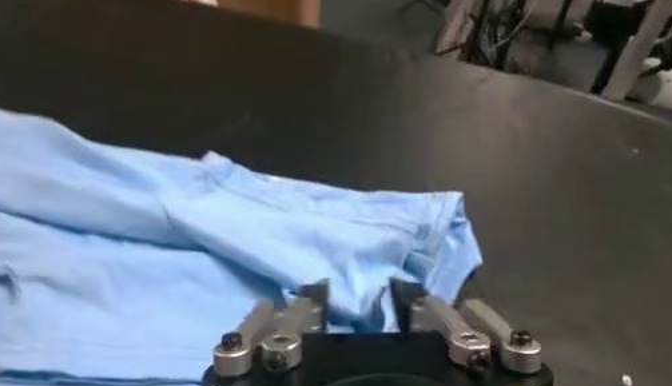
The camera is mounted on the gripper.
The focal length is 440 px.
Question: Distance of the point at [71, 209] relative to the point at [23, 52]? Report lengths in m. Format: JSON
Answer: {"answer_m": 0.288}

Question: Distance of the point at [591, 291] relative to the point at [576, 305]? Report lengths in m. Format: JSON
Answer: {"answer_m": 0.019}

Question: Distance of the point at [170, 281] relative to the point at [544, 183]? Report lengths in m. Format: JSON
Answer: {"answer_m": 0.305}

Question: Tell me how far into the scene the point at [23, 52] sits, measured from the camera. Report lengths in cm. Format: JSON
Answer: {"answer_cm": 45.6}

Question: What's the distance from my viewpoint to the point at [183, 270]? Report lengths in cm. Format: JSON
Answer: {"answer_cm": 27.1}

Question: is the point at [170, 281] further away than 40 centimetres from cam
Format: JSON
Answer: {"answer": false}

